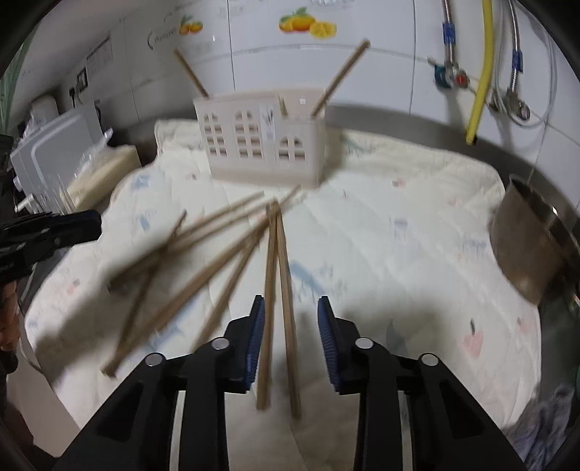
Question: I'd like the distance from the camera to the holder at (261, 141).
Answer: About 28 cm.

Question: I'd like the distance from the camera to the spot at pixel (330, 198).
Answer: About 30 cm.

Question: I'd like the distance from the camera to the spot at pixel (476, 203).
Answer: About 28 cm.

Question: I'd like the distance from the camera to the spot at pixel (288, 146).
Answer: About 27 cm.

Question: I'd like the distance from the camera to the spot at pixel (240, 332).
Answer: About 9 cm.

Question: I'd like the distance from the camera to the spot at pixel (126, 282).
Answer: About 21 cm.

